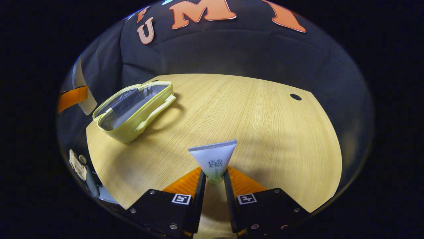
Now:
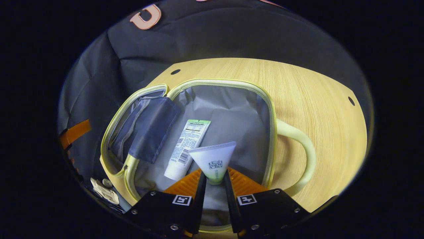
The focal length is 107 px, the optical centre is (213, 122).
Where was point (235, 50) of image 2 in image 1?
[192, 68]
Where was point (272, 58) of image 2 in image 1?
[217, 71]
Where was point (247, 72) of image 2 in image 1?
[190, 81]
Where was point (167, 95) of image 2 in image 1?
[137, 88]
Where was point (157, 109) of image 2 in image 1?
[130, 93]
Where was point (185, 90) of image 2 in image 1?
[146, 87]
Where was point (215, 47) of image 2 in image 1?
[181, 65]
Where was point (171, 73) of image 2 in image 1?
[152, 81]
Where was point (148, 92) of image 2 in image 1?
[132, 88]
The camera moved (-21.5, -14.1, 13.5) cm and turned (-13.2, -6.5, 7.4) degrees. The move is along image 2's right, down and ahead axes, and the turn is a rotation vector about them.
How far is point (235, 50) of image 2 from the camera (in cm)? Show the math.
Same point in image 1: (192, 68)
Lens distortion: too large to triangulate
Estimated depth: about 34.0 cm
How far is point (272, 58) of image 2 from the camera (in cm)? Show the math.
Same point in image 1: (217, 71)
Lens distortion: too large to triangulate
Estimated depth: about 30.8 cm
